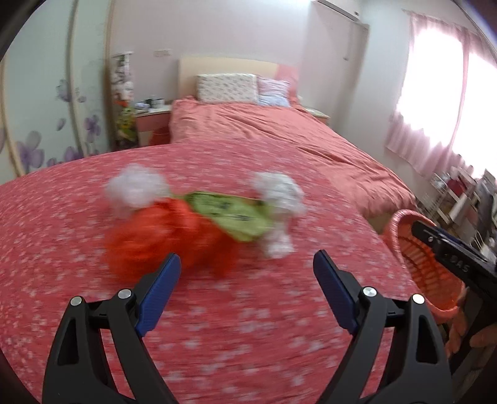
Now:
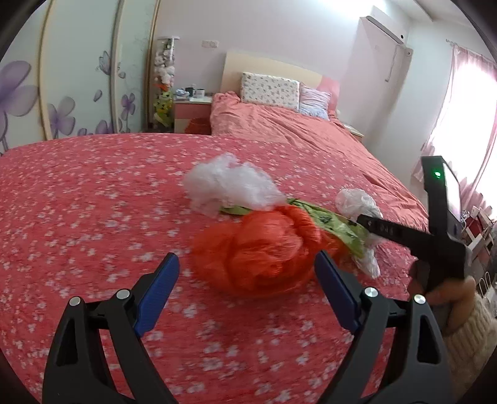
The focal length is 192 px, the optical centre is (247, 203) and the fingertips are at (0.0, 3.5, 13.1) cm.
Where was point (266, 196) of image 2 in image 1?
[149, 195]
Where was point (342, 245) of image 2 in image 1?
[223, 228]
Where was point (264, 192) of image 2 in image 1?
[150, 191]
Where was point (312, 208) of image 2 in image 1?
[214, 196]
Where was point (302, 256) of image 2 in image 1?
[173, 243]
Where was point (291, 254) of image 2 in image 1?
[158, 242]
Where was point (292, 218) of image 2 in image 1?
[169, 210]
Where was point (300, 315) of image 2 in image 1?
[192, 301]
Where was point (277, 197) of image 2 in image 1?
[160, 194]
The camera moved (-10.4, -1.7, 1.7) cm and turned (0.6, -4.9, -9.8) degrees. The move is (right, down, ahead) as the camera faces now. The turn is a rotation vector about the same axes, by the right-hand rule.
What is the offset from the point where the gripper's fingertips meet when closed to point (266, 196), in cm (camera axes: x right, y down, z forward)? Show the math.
In image 1: (149, 195)
Lens distortion: too large to triangulate
Depth by eye: about 17.8 cm
Right of the camera = (x - centre x) * depth / focal length = (266 - 247) * 17.8 / 192 = 1.8 cm
Down from the camera = (y - centre y) * depth / focal length = (196 - 203) * 17.8 / 192 = -0.6 cm
Offset = (right, down, depth) - fingertips = (1.8, -0.6, 17.8) - (0.0, 3.5, 13.1) = (1.8, -4.1, 4.7) cm
Between the fingers? no
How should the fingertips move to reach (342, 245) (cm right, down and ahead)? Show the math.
In image 1: (223, 228)
Lens distortion: too large to triangulate
Depth by eye: about 17.8 cm
Right of the camera: about 9.9 cm
Down from the camera: about 4.4 cm
Offset = (right, down, depth) - fingertips = (9.9, 4.4, 17.8) - (0.0, 3.5, 13.1) = (9.9, 0.9, 4.7) cm
Between the fingers? no
